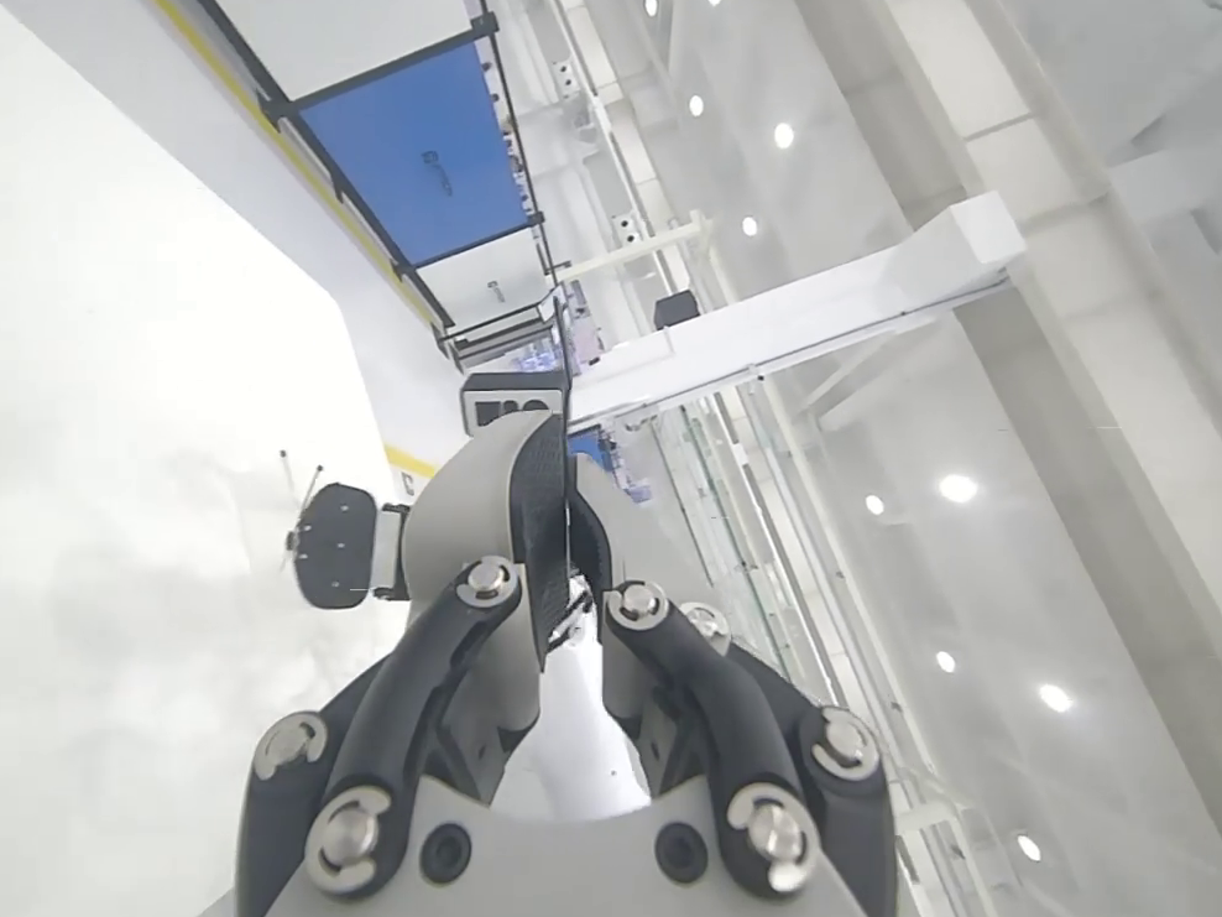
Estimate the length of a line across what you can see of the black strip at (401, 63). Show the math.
Real size ≈ 86.4 cm
Opposite edges: (301, 110), (496, 20)
Apparent size = √((496 − 301)² + (110 − 20)²) = 215 px
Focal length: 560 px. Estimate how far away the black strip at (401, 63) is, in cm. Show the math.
Depth = focal length × real size / apparent size = 560 × 86.4 / 215 = 225.0 cm
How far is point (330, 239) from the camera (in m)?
2.64
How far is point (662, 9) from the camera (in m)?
4.57
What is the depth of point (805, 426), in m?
4.82
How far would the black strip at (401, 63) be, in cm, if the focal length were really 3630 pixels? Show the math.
Depth = focal length × real size / apparent size = 3630 × 86.4 / 215 = 1458.8 cm
